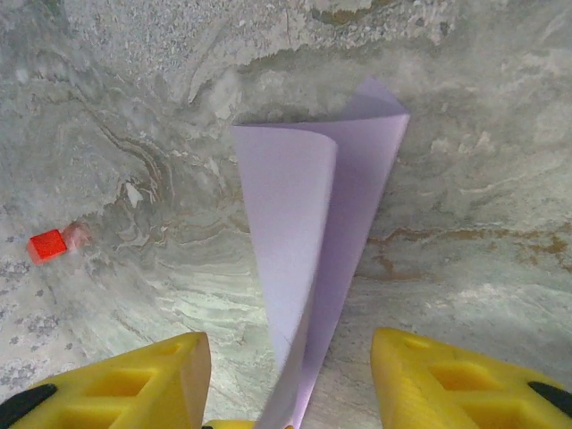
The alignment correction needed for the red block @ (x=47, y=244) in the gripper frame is 29 cm left and 14 cm down.
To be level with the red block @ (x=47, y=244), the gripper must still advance 30 cm.
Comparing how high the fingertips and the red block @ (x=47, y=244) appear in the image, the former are lower.
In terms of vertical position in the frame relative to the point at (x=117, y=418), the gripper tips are further up.
